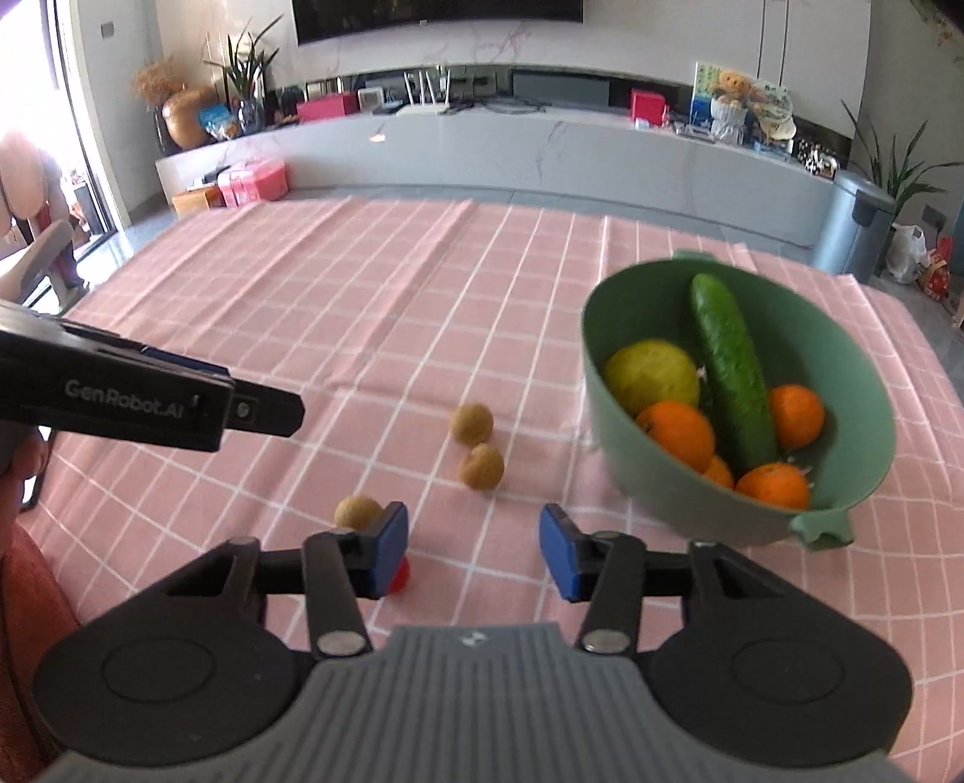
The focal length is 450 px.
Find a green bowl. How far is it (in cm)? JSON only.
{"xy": [644, 300], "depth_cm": 27.2}
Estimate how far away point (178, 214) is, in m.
1.81
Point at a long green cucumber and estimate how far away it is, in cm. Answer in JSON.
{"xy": [741, 398], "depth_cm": 23.1}
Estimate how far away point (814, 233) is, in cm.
127.7
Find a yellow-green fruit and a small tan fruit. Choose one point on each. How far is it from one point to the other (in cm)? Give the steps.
Yellow-green fruit: at (647, 373), depth ≈ 22.4 cm
Small tan fruit: at (483, 468), depth ≈ 24.1 cm
Offset in the image plane ≈ 10.0 cm
Depth offset = 24.1 - 22.4 = 1.7 cm
Total distance = √(offset in the image plane² + depth offset²) = √(10.0² + 1.7²) = 10.1 cm
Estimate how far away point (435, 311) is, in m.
0.37
